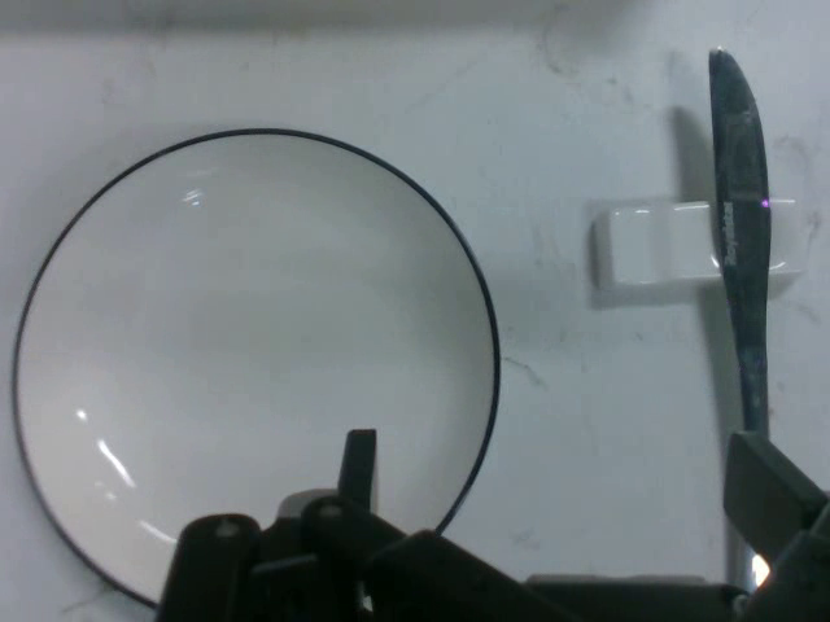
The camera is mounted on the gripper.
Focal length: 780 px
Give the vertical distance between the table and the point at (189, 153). 2.1 cm
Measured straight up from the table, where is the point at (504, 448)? 0.0 cm
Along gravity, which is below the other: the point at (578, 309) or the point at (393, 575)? the point at (578, 309)
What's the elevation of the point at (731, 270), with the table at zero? 1.9 cm
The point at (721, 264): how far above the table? 1.7 cm
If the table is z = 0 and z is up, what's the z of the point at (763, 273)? 1.9 cm
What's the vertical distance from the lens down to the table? 30.4 cm
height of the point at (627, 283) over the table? 1.6 cm
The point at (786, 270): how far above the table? 1.6 cm
